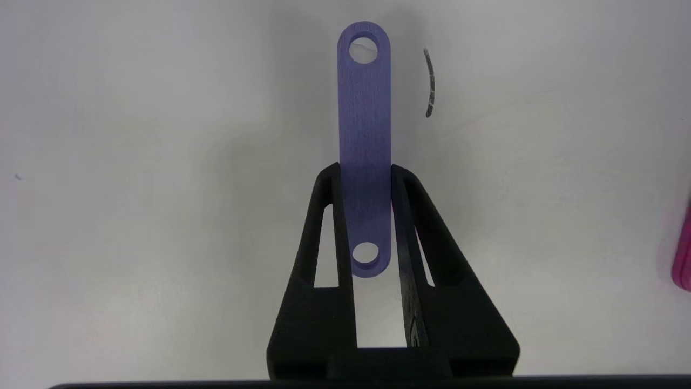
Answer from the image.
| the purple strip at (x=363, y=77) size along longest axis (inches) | 4 |
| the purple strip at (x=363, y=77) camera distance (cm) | 12 |
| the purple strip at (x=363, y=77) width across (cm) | 2 |
